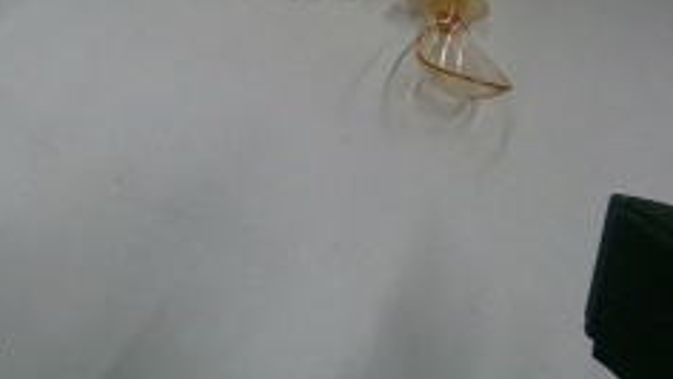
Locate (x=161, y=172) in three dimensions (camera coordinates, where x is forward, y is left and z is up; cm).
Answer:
(15.3, 4.5, 0.4)

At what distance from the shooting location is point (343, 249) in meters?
0.153

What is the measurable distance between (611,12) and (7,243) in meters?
0.222

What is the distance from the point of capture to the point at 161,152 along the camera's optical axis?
157 mm

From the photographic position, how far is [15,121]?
15.2 cm

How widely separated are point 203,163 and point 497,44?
0.375 ft

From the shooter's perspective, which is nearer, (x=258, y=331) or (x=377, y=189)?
(x=258, y=331)

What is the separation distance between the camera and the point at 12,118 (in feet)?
0.499

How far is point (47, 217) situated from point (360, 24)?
121mm

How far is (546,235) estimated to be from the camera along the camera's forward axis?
0.562 ft

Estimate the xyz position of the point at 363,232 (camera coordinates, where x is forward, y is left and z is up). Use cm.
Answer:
(15.8, -0.6, -1.1)

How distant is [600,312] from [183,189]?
0.097m

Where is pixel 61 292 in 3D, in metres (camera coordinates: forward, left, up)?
(0.128, 0.060, -0.023)

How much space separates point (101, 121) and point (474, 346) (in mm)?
108

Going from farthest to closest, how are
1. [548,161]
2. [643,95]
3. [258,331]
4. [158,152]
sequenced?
[643,95]
[548,161]
[158,152]
[258,331]

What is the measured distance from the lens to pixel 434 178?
17.5 cm

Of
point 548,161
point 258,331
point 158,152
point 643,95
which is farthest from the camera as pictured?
point 643,95

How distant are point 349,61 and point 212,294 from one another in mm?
92

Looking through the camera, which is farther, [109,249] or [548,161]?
[548,161]

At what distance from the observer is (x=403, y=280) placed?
15.2 centimetres

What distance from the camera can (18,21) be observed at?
0.174 metres

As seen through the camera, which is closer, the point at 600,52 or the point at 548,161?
the point at 548,161

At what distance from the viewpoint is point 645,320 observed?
0.083 metres
